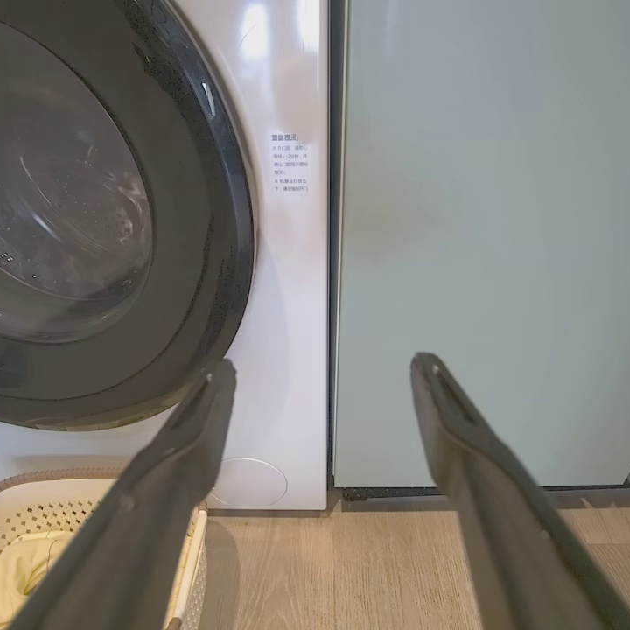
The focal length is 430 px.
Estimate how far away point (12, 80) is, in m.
0.34
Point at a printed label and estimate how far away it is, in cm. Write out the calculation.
Location: (289, 163)
Endpoints: (289, 133), (292, 193)
Apparent span = sqrt((292 - 289)^2 + (193 - 133)^2) = 60 px
Real span: about 4.7 cm
Depth = focal length * real span / apparent span = 430 * 4.7 / 60 = 33.7 cm
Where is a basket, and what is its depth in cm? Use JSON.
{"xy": [40, 501], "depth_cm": 52.9}
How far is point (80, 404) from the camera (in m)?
0.45
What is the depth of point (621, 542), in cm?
60.7
